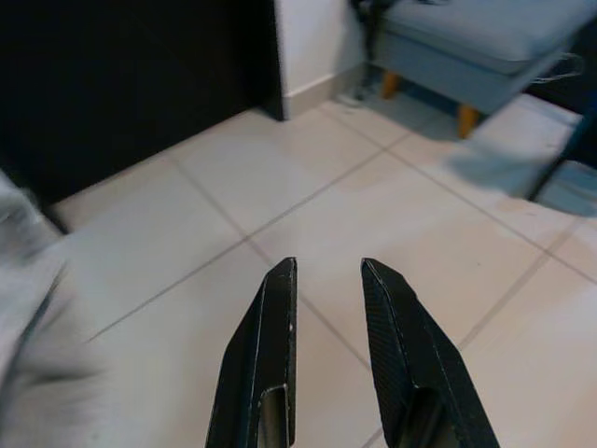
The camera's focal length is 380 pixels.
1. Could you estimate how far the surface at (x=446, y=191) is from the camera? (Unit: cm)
Its depth is about 106.8 centimetres.
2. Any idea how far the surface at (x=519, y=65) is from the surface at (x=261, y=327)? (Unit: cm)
Somewhere around 107.1 centimetres.
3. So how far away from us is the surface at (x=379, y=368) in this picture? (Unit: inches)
Somewhere near 3.3 inches.
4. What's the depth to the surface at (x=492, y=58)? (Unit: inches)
Approximately 36.6 inches.
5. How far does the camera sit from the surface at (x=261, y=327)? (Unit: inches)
About 3.0 inches from the camera.
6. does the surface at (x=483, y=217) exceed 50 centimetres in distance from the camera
Yes
